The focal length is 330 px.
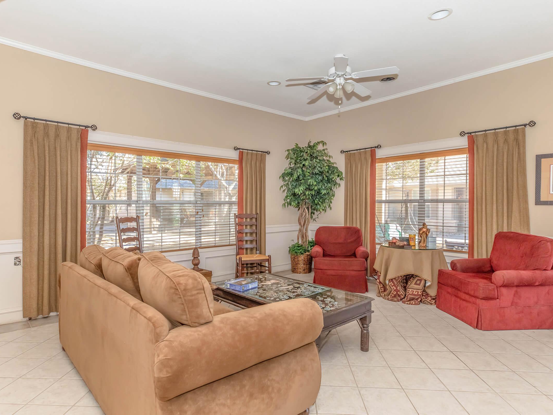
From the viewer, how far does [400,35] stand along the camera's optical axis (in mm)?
3470

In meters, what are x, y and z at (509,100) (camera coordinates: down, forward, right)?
(-1.34, 4.23, 2.91)

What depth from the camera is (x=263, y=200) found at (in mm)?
5911

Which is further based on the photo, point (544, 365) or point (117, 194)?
point (117, 194)

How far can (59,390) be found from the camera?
7.52 ft

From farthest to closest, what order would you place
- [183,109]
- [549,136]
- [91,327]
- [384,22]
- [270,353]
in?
[183,109] → [549,136] → [384,22] → [91,327] → [270,353]

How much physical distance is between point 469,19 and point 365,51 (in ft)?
3.39

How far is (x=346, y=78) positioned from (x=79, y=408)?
3.73 metres

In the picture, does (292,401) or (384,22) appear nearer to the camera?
(292,401)

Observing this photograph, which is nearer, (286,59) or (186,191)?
(286,59)

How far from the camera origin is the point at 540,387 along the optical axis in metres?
2.37

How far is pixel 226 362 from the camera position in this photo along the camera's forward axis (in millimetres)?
1530

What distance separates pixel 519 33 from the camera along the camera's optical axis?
3465 millimetres

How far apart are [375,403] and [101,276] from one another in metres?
2.06

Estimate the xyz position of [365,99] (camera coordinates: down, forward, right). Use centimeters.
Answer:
(-178, 554, 147)

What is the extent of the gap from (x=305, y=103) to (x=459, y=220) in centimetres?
303

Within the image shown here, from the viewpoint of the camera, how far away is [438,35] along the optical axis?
137 inches

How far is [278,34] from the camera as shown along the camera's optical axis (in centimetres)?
342

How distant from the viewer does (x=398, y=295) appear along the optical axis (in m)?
4.39

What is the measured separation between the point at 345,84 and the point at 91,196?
10.9 ft

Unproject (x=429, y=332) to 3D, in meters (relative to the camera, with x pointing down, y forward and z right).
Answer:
(1.24, 3.35, 1.52)

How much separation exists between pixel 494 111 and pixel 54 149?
5375 millimetres

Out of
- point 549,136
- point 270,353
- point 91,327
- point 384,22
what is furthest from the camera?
point 549,136
